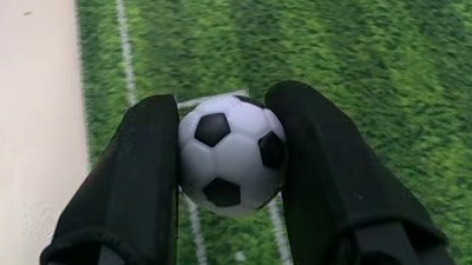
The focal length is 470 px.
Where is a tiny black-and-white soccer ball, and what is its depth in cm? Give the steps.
Location: (230, 151)
Edges: (232, 93), (232, 216)
Size in the image = 216 - 93 = 123 px
Physical size ≈ 2.2 cm
Distance = focal length · physical size / size in the image = 470 · 2.2 / 123 = 8.4 cm
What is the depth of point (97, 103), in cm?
13.0
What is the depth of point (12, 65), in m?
0.14
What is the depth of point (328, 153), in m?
0.07
